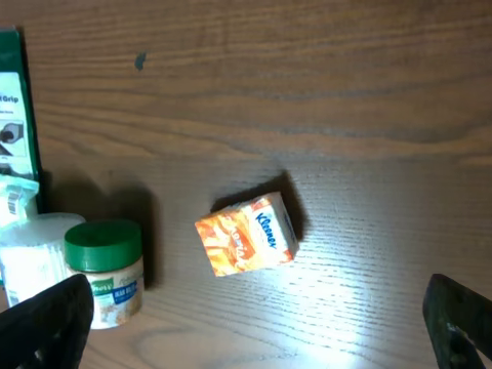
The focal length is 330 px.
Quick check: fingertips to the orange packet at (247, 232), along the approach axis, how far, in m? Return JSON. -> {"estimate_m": 0.144}
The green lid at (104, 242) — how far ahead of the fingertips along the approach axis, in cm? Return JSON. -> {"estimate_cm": 16.4}
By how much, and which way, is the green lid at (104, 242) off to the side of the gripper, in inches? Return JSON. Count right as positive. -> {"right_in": -5.1}
